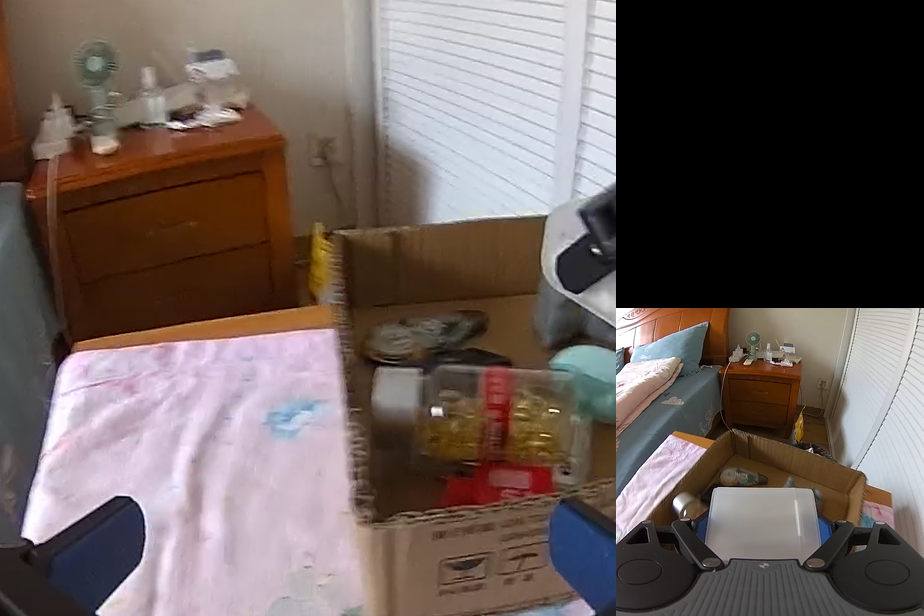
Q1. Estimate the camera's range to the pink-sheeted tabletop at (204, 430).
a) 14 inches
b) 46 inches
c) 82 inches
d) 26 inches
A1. a)

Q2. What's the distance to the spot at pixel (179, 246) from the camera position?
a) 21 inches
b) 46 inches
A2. b)

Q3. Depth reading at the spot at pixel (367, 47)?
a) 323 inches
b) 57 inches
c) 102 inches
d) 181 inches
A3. b)

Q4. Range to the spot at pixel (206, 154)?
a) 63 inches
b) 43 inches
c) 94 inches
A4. b)

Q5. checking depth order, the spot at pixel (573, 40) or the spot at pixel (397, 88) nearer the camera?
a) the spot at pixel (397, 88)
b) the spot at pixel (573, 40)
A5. b)

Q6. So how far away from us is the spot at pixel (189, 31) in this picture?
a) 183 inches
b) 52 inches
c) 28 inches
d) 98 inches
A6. b)

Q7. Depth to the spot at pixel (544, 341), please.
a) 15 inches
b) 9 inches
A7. a)

